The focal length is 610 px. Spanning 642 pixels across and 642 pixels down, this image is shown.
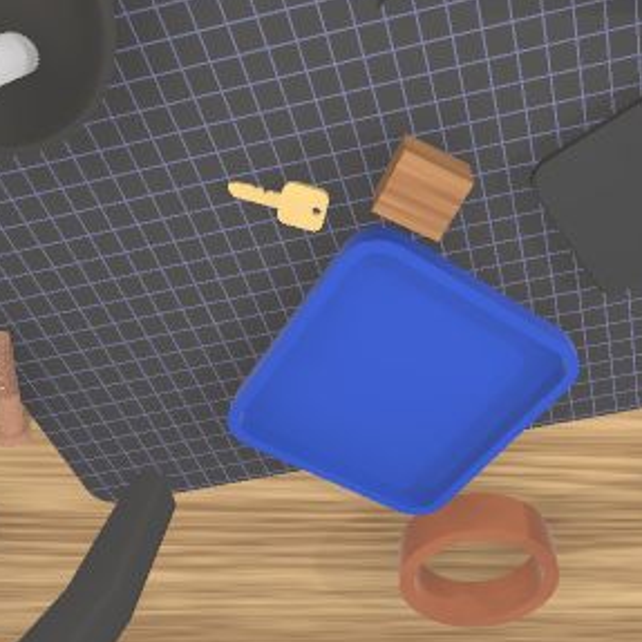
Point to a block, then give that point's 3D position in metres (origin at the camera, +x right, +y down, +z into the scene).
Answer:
[421, 189], at (0.041, -0.052, 0.234)

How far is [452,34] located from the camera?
8.51 inches

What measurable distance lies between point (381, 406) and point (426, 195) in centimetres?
13.1

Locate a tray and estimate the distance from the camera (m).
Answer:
(401, 374), 0.313 m

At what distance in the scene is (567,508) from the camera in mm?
363

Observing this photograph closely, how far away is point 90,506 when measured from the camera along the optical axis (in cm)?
40.3

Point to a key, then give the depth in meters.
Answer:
(289, 202), 0.265 meters

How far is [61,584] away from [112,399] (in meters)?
0.17

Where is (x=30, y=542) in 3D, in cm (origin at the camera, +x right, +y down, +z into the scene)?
(-16.8, 12.9, 42.8)

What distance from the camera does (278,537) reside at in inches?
15.92

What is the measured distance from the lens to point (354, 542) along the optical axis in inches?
15.75

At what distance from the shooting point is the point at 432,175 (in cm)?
23.0

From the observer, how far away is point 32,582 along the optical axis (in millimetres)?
453

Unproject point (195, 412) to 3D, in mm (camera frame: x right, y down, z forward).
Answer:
(-61, 45, 349)

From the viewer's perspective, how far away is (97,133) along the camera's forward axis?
0.859ft
